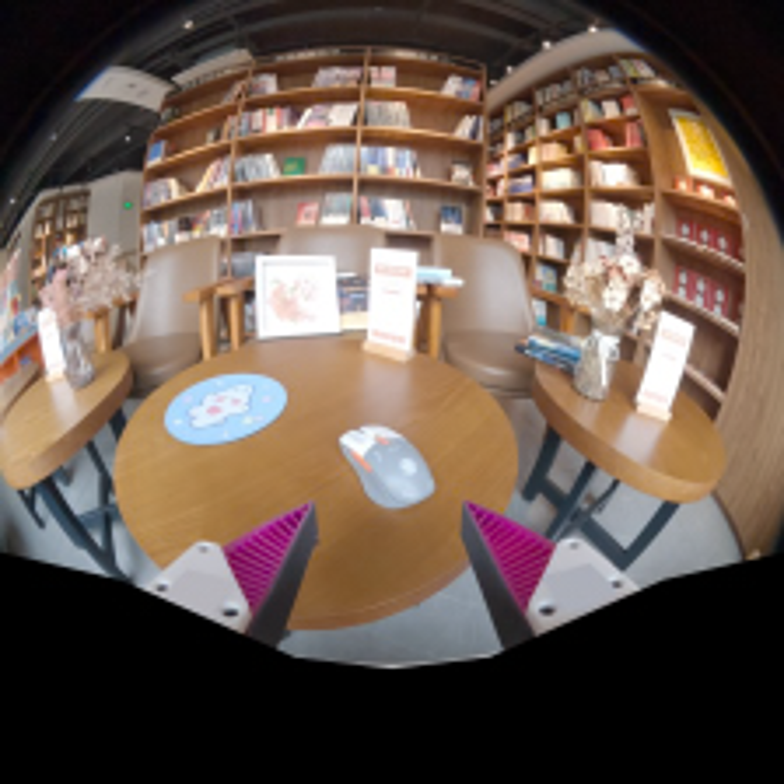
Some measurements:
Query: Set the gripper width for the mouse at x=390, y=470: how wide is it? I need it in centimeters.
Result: That'd be about 6.0 cm.
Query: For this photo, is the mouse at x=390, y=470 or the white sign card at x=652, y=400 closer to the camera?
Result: The mouse, it seems.
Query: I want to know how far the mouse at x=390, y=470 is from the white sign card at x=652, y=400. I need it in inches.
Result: Straight line: 23.0 in.
